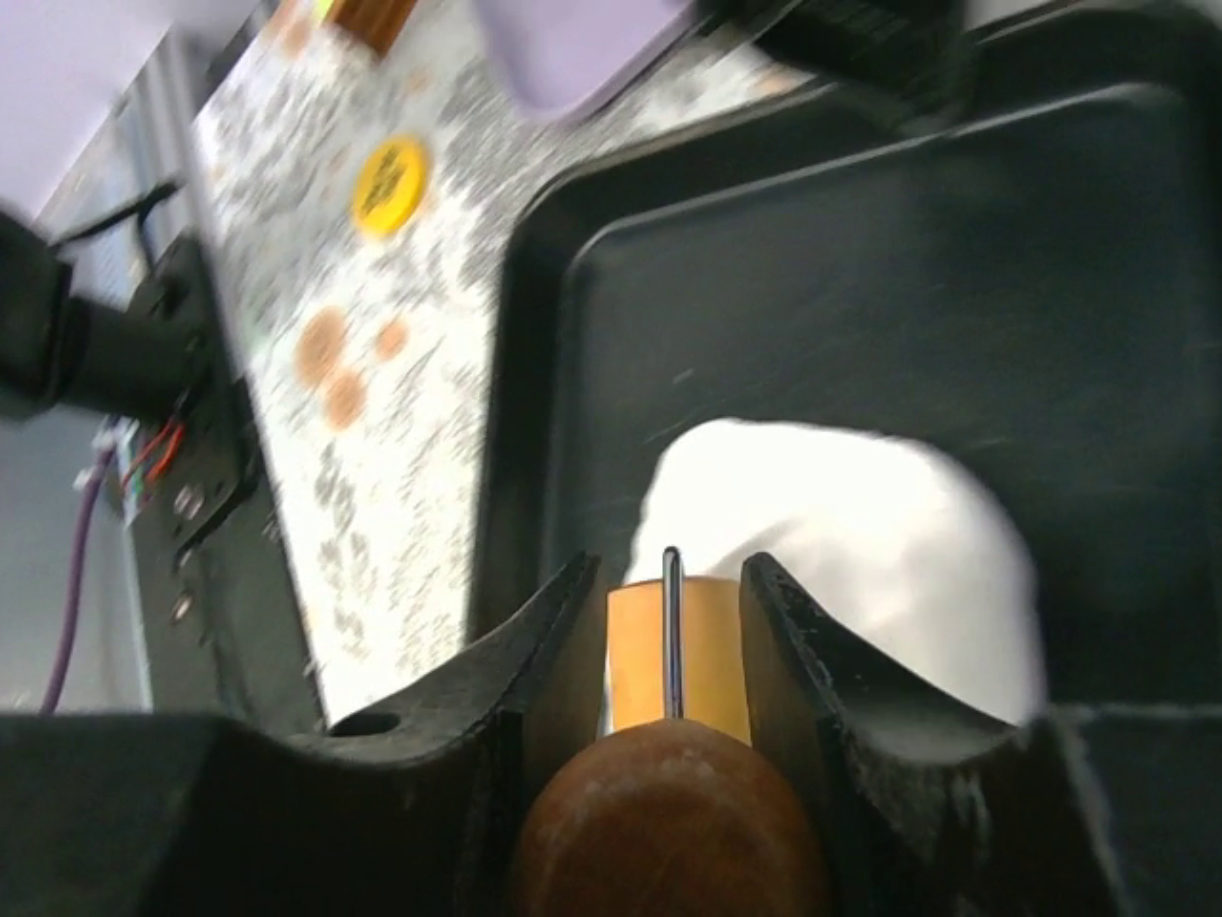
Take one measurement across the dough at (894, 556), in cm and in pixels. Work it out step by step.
Physical size ≈ 12.5 cm
Edge pixels: (657, 470), (1034, 608)
Size in the image = √((1034 − 657)² + (608 − 470)²) = 401 px
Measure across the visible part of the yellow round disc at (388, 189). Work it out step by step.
Physical size ≈ 5.1 cm
Edge pixels: (367, 232), (414, 138)
Size in the image = √((414 − 367)² + (232 − 138)²) = 105 px
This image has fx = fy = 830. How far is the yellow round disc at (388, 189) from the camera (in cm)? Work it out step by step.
Distance = focal length × physical size / size in the image = 830 × 5.1 / 105 = 40.3 cm
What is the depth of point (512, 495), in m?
0.301
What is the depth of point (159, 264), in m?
0.509
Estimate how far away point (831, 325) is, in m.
0.261
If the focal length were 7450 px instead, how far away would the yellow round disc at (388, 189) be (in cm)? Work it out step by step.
Distance = focal length × physical size / size in the image = 7450 × 5.1 / 105 = 361.9 cm
